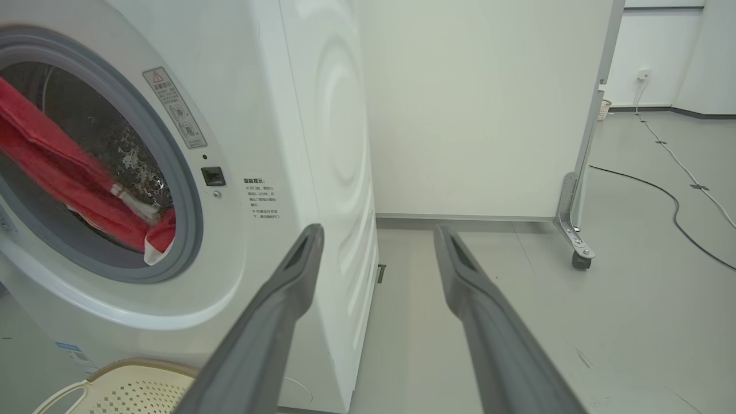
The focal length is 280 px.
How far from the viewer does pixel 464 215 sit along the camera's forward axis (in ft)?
3.108

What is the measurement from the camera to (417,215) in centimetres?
97.8

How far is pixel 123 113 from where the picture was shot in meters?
0.278

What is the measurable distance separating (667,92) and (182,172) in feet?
12.409

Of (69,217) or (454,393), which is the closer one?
(69,217)

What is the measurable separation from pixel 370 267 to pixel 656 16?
3342 mm

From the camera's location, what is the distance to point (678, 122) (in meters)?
2.043

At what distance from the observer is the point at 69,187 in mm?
366

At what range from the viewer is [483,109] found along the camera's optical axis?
777 mm

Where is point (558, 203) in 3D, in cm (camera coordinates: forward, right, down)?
(87.1, 59.9, -7.8)

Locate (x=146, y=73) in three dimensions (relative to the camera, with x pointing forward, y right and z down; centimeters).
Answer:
(25.7, -20.5, -14.5)

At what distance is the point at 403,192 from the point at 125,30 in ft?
2.574

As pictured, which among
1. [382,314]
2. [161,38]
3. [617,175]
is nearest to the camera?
[161,38]

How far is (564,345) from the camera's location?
1.952 ft

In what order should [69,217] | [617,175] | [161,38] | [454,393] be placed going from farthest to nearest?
[617,175], [454,393], [69,217], [161,38]

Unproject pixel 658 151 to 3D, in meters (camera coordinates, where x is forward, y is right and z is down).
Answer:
(1.555, 1.696, -0.447)

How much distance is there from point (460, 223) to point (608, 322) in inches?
21.01

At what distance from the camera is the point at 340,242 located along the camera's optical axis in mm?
445

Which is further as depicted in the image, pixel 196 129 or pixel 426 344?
pixel 426 344

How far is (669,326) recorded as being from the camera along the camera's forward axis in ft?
1.961

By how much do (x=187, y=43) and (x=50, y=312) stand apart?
1.836 ft

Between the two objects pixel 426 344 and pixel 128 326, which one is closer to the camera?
pixel 128 326
